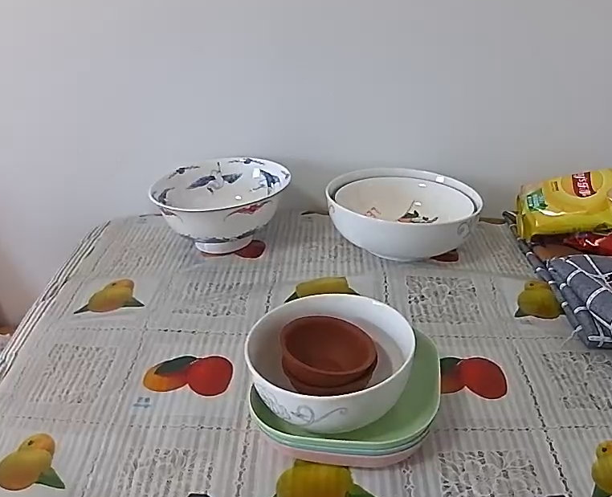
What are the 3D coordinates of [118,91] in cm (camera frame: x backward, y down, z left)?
(-67.3, -24.4, 27.7)

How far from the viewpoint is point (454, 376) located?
16.25 inches

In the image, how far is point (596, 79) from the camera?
63.6cm

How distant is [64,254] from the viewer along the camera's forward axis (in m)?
0.782

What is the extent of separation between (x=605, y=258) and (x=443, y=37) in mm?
368

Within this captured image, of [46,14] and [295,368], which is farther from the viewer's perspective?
[46,14]

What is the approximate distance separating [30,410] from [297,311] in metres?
0.264

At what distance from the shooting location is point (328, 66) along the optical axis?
0.660 meters

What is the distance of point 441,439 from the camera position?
0.351 metres

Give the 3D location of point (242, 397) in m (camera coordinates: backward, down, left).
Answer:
(-0.400, 0.123, 0.055)

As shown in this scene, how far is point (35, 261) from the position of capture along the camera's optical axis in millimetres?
787

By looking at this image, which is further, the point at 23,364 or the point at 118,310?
the point at 118,310

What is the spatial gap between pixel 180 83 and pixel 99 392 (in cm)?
44.6

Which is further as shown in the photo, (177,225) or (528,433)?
(177,225)

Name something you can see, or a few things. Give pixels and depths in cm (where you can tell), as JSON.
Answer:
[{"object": "green plates", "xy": [423, 394], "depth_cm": 34.2}, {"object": "brown clay bowl", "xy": [327, 351], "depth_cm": 36.7}, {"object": "patterned bowl", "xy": [220, 201]}, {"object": "large white bowl", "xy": [403, 212]}]

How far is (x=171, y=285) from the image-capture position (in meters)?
0.560

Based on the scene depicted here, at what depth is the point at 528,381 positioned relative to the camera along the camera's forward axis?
0.403 meters

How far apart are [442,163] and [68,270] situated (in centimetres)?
54.3
